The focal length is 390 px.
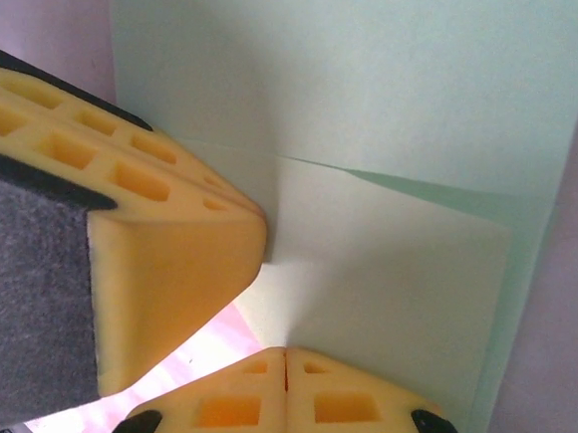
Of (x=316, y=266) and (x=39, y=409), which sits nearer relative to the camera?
(x=39, y=409)

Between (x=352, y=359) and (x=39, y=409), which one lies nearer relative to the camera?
(x=39, y=409)

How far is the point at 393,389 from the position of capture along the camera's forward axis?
0.231 feet

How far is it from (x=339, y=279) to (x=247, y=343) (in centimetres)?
3.5

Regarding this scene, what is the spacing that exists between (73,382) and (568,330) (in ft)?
0.255

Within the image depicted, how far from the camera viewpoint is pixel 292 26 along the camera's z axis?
0.234 ft

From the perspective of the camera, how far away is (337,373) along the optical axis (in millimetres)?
76

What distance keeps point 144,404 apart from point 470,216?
0.206ft

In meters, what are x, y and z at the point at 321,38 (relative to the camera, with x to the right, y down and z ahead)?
(0.006, -0.031, 0.069)

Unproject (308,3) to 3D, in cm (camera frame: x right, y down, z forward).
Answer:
(0.3, -3.7, 6.9)

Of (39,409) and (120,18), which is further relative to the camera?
(120,18)

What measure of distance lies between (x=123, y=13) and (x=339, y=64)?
0.059 meters

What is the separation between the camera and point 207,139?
0.089 meters

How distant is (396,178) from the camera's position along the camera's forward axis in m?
0.068

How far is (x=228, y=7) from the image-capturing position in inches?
3.04

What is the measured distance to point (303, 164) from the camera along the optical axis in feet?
0.254

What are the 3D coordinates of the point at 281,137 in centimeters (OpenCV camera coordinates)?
(-0.2, -1.6, 7.8)

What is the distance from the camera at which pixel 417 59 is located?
62 mm

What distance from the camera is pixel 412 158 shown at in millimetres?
66

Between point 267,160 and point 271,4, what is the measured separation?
29 mm

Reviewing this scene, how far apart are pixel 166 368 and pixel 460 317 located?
0.093 meters
